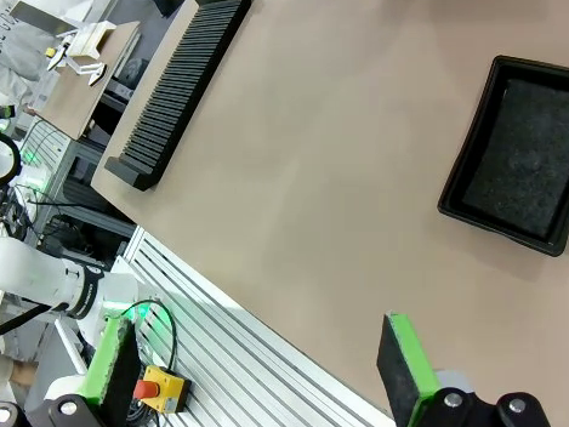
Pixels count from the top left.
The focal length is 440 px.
the point at <149, 28> minus the point at <368, 106> depth: 2.77 metres.
deeper object, the point at <109, 282> vs the point at <158, 161>: The point at <109, 282>.
farther from viewpoint the point at <366, 227> vs the point at <58, 322>: The point at <58, 322>.
d(the point at <149, 28>, the point at <158, 137>): 2.99 metres.
